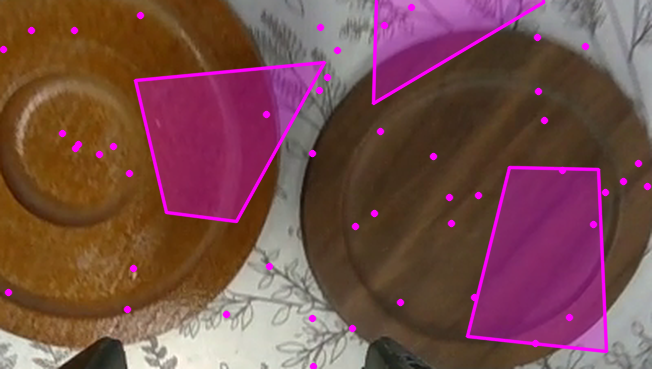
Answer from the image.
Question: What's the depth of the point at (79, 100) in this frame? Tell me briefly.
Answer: 0.181 m.

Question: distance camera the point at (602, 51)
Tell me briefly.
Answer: About 0.188 m.

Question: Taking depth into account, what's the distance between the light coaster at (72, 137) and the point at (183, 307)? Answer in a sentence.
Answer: They're about 0.054 m apart.

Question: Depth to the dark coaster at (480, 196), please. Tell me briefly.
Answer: 0.188 m from the camera.

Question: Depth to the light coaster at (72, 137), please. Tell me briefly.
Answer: Close to 0.183 m.

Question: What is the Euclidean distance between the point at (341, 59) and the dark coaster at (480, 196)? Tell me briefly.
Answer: Just about 0.050 m.

